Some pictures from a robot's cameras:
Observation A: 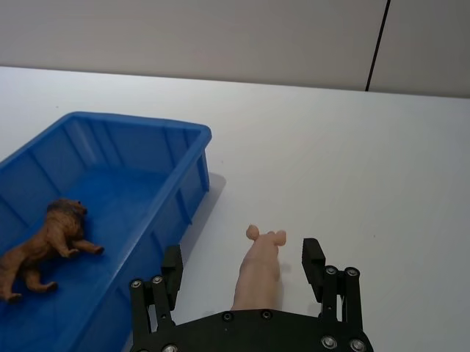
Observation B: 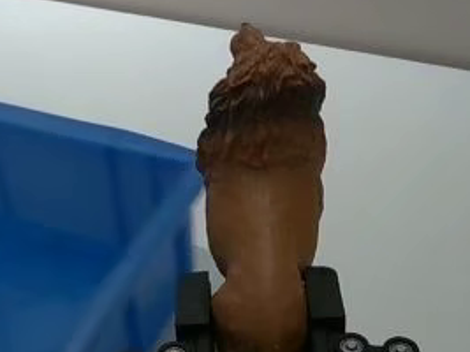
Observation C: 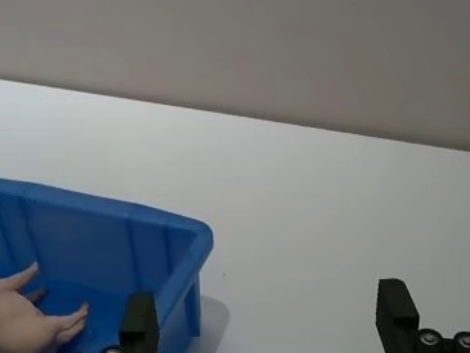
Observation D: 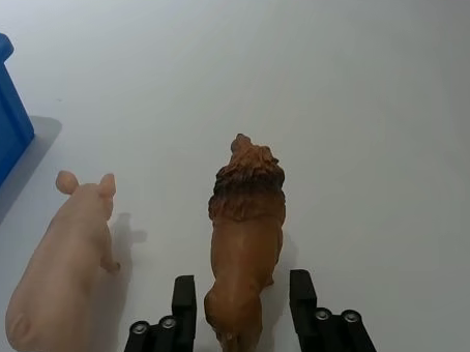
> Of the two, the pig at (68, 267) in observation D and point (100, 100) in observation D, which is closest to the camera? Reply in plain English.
Looking at the pig at (68, 267) in observation D and point (100, 100) in observation D, the camera sits closer to the pig at (68, 267) in observation D.
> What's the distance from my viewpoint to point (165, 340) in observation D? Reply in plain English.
The distance from the camera to point (165, 340) in observation D is 136 mm.
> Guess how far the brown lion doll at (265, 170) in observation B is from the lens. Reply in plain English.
The estimated depth of the brown lion doll at (265, 170) in observation B from the camera is 167 mm.
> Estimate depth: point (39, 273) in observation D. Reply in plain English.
Point (39, 273) in observation D has a depth from the camera of 165 mm.
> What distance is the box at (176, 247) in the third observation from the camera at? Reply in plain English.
The box at (176, 247) in the third observation sits 304 mm from the camera.
